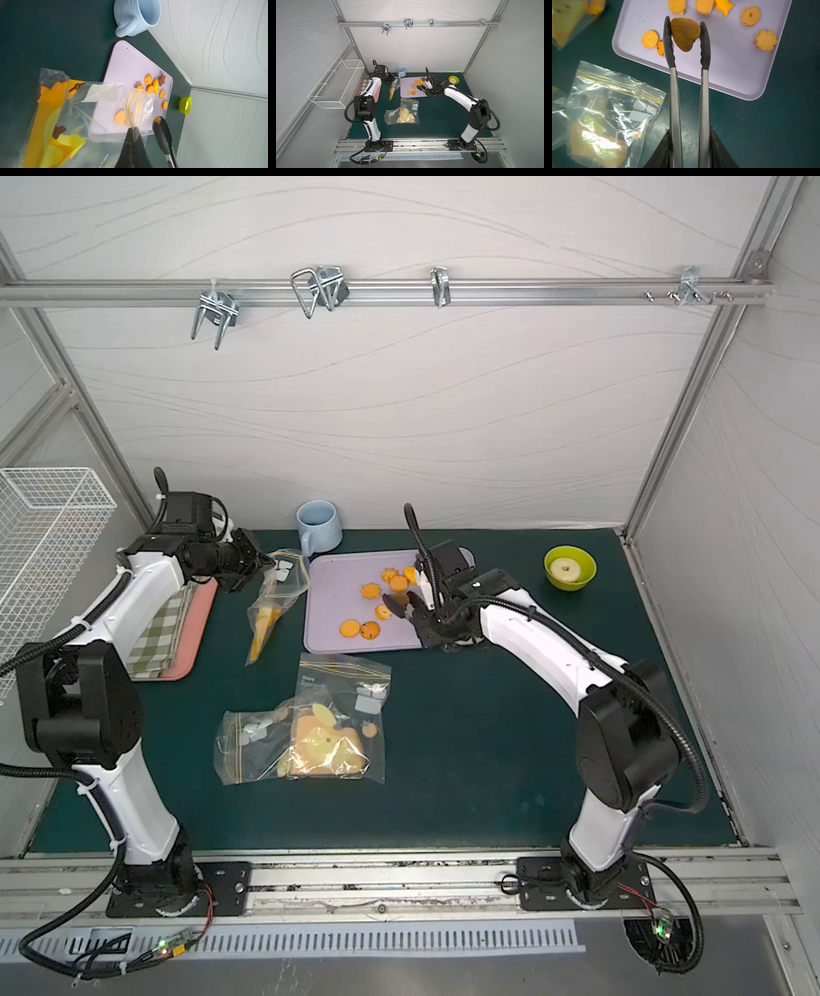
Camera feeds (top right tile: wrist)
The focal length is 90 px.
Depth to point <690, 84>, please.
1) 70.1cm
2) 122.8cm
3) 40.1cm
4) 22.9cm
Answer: 4)
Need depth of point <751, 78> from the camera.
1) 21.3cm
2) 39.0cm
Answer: 1)
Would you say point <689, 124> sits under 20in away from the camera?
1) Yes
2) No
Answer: 1)
